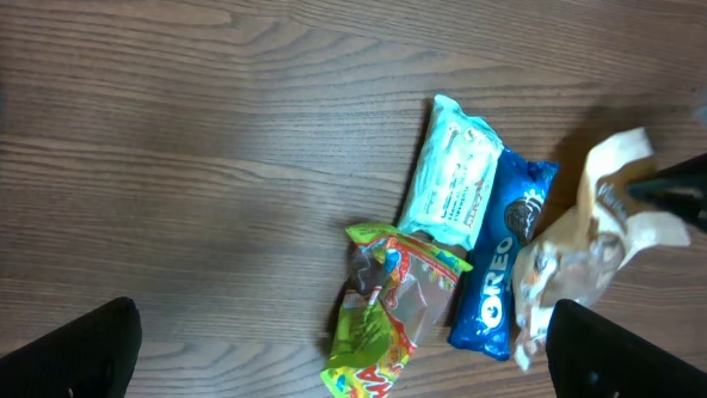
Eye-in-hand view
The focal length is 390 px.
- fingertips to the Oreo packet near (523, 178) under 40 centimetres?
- yes
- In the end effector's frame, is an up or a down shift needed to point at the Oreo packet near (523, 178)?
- down
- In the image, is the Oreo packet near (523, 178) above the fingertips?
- yes
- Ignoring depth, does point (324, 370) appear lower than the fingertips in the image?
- yes
